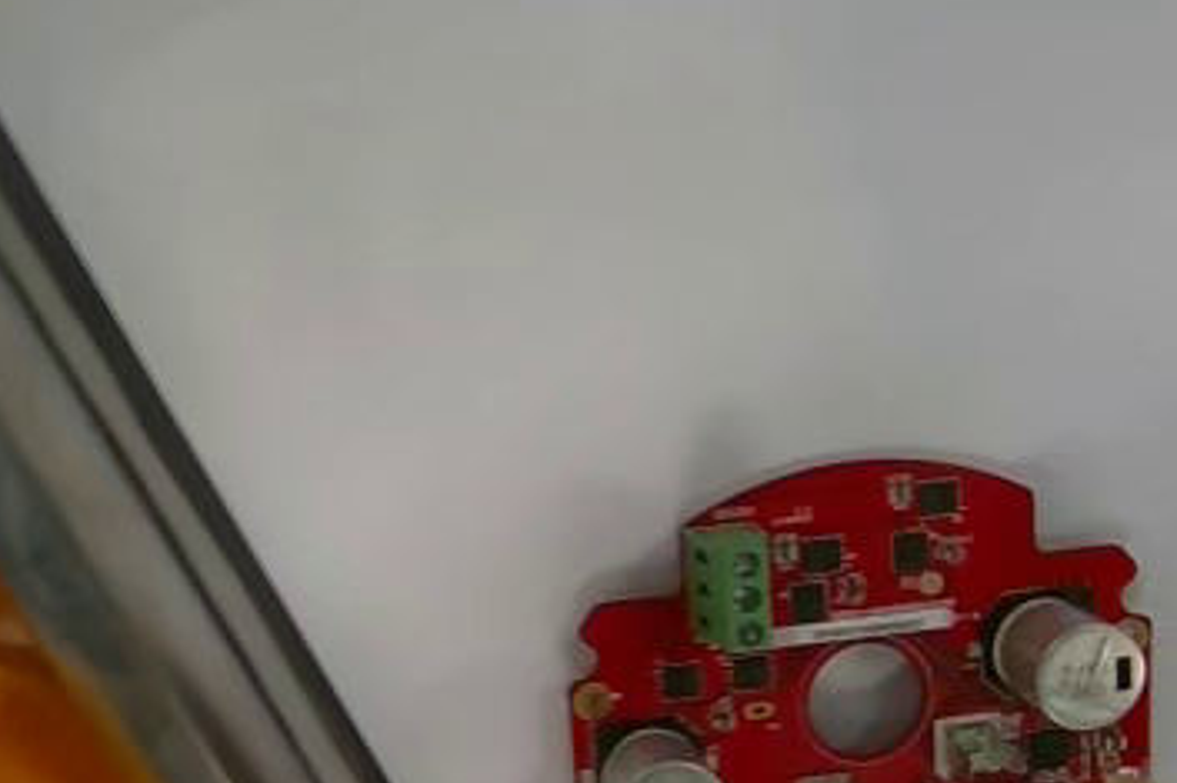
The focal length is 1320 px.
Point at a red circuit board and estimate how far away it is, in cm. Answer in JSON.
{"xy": [931, 568], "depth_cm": 19.8}
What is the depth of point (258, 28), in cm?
17.1
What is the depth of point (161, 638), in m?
0.17
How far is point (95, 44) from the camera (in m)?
0.17
